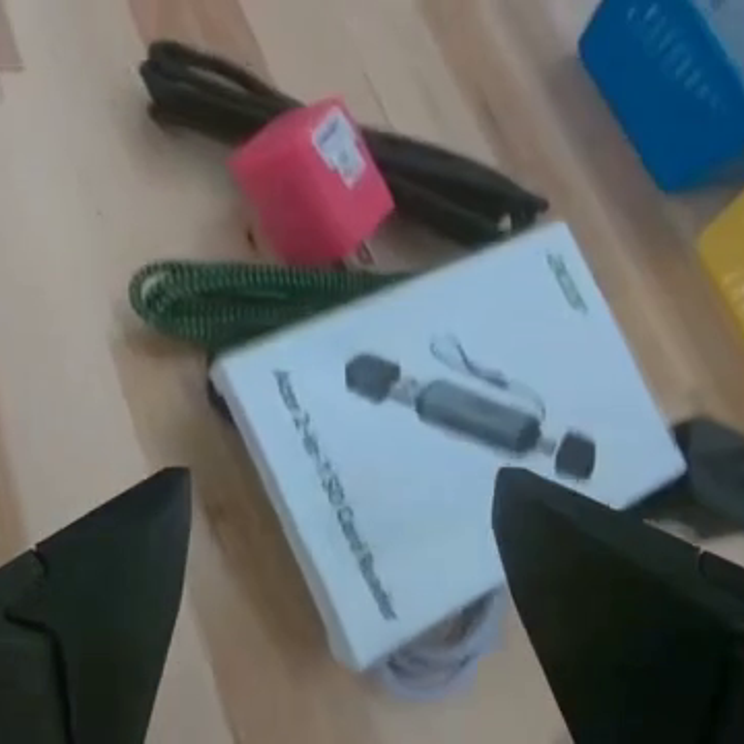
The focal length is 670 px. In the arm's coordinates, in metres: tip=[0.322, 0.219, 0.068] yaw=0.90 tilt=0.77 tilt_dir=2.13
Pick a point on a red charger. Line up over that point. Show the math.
Red charger: at (315, 174)
Where the gripper would land: (219, 548)
Offset right in the picture ≈ 0.016 m
Offset up in the picture ≈ 0.102 m
Picture right, in the arm's axes = (cos(yaw), sin(yaw)) = (cos(0.90), sin(0.90)) = (0.622, 0.783)
Picture up, in the arm's axes = (-sin(yaw), cos(yaw)) = (-0.783, 0.622)
Move = offset right · picture right + offset up · picture up = 0.016 · (0.622, 0.783) + 0.102 · (-0.783, 0.622) = (-0.070, 0.076) m
Goal = tip + move = (0.322, 0.219) + (-0.070, 0.076) = (0.252, 0.295) m
Distance to move = √((-0.070)² + 0.076²) = 0.103 m
Lined up before the move (within 0.02 m)? 0.103 ≥ 0.02, so no
